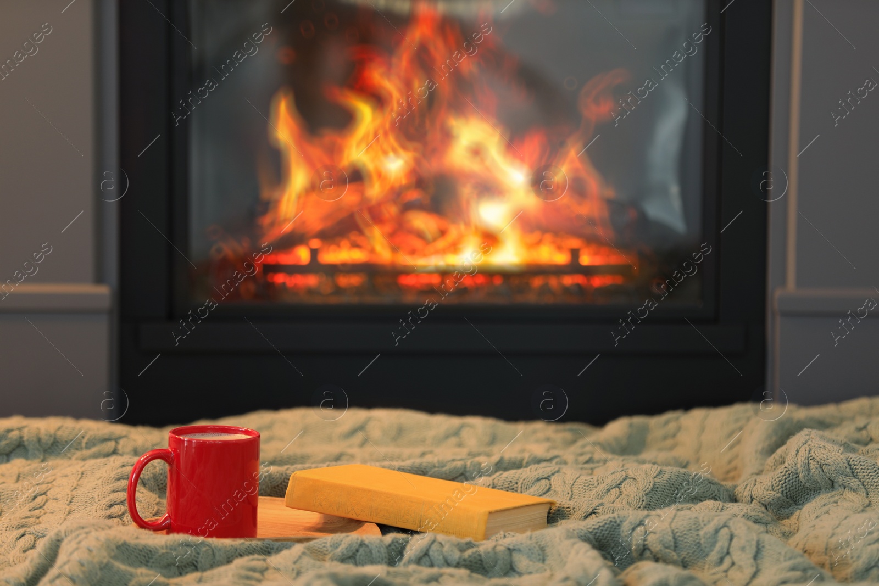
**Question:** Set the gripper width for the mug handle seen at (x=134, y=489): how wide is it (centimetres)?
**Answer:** 4.0 centimetres

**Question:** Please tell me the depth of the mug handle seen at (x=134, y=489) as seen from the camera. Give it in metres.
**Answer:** 0.971 metres

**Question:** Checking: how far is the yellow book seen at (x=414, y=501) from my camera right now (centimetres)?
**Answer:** 100.3 centimetres

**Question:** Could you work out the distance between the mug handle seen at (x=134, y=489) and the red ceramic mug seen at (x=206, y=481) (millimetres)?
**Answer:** 65 millimetres

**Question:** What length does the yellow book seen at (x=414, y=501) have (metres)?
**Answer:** 0.238 metres

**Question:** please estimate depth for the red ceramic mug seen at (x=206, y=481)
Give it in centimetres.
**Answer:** 96.6 centimetres

